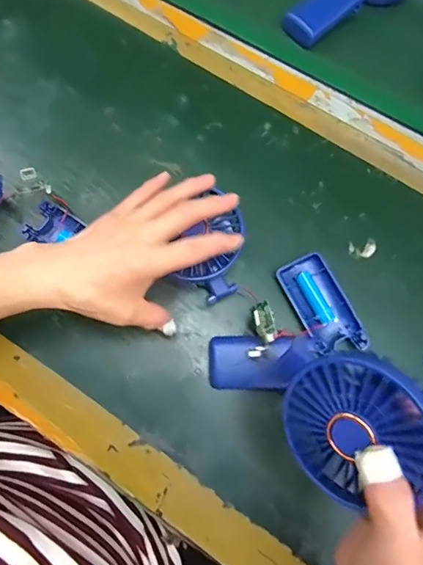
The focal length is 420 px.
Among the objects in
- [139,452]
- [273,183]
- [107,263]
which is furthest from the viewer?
[273,183]

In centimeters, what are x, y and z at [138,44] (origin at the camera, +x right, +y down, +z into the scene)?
(-8.0, -26.2, 43.3)

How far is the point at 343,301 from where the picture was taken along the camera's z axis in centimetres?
38.6

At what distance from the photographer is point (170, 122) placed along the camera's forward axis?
1.376 ft

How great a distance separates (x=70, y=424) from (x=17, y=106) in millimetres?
326

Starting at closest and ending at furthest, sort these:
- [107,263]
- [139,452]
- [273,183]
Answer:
[107,263], [139,452], [273,183]

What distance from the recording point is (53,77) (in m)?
0.42

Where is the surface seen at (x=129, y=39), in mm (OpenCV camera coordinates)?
(-90, -268, 432)

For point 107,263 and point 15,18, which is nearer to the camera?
point 107,263

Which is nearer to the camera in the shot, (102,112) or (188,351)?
(188,351)

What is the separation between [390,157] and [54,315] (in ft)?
1.19

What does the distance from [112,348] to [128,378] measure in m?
0.03

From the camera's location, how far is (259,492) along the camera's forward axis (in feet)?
1.22

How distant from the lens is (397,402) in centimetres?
27.5

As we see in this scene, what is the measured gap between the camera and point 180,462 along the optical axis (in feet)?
1.20

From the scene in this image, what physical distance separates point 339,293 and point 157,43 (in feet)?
1.07

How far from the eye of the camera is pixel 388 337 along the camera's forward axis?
1.297ft

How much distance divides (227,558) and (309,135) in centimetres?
38.5

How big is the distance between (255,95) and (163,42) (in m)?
0.12

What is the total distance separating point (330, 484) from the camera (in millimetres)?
269

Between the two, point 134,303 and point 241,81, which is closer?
point 134,303

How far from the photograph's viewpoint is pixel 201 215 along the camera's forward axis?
32.3cm

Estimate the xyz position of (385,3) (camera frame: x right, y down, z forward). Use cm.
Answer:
(20.1, -32.3, 47.0)
